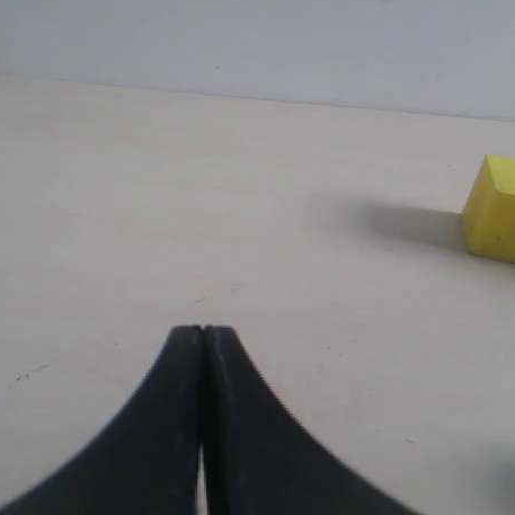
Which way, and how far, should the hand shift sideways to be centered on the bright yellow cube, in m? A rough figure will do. right 0.23
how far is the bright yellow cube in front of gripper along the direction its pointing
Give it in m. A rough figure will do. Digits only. 0.29
